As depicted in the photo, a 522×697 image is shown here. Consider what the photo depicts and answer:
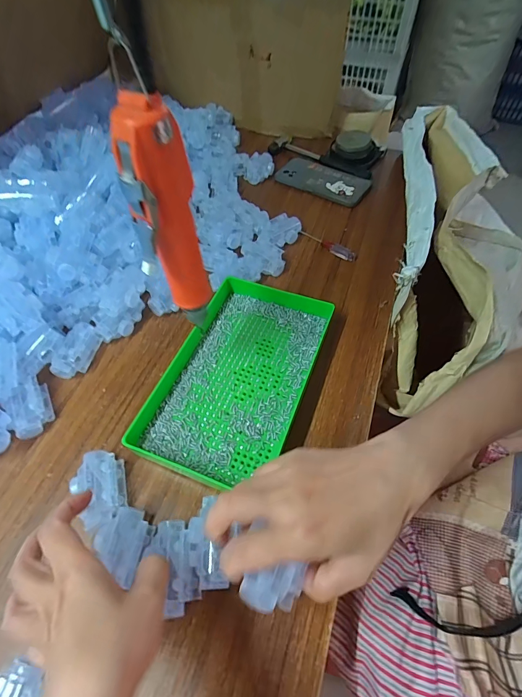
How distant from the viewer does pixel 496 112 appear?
5.657 feet

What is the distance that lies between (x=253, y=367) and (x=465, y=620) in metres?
0.330

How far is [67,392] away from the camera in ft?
1.361

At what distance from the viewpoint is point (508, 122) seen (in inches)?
69.95

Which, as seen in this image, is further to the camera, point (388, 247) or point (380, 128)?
point (380, 128)

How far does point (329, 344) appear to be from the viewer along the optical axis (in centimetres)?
44.3

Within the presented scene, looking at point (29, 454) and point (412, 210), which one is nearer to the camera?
point (29, 454)

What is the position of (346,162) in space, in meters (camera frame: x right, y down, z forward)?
(0.153, -0.335, 0.634)

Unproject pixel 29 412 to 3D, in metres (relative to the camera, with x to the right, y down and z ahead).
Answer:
(-0.245, 0.068, 0.372)

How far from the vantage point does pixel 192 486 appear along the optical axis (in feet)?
1.138

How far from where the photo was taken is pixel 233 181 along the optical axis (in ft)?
2.032

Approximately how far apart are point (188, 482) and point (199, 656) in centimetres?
13.4

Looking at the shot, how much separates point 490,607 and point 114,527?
35.0 centimetres

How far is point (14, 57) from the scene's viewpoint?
505mm

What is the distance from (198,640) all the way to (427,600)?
0.228m

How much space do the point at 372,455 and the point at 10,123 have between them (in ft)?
2.575

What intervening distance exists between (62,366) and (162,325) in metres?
0.127

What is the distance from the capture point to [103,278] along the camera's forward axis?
468mm

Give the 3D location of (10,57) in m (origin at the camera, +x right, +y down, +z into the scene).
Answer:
(-0.356, -0.413, 0.501)

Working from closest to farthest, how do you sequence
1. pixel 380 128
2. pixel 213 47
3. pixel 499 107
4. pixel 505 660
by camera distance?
pixel 505 660 → pixel 213 47 → pixel 380 128 → pixel 499 107

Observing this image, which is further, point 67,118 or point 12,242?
point 67,118

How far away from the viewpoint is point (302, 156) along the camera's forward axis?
67.8 centimetres

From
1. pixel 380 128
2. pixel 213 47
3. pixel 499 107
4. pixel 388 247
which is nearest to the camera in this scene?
pixel 388 247
